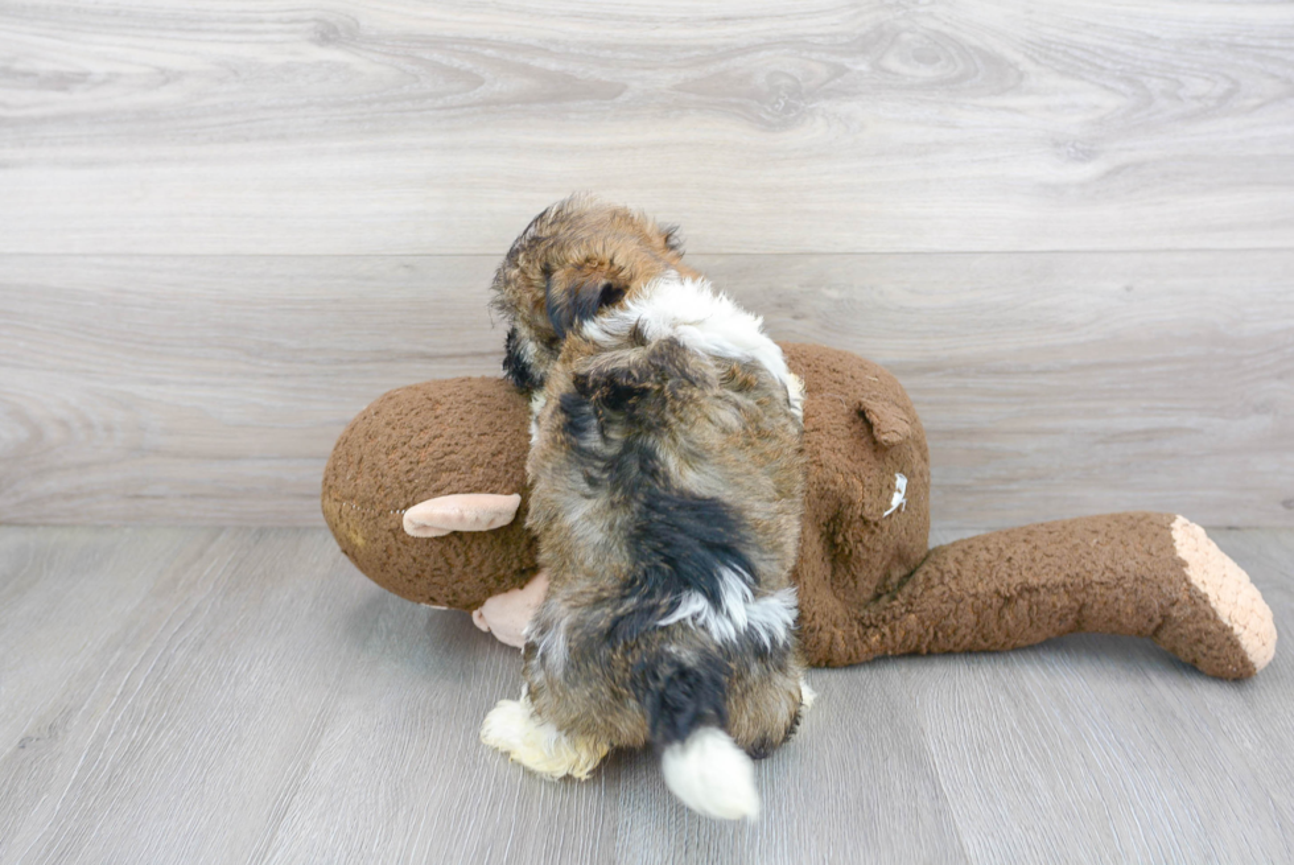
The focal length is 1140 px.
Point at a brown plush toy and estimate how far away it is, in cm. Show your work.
Position in the image: (844, 536)
Endpoints: (329, 470), (1260, 596)
Apparent size = √((1260 − 329)² + (596 − 470)²) = 939 px
Physical size ≈ 46.0 cm
Depth = focal length × physical size / apparent size = 1140 × 46.0 / 939 = 55.8 cm
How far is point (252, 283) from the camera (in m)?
0.67
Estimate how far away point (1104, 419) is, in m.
0.69
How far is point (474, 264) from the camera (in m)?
0.66
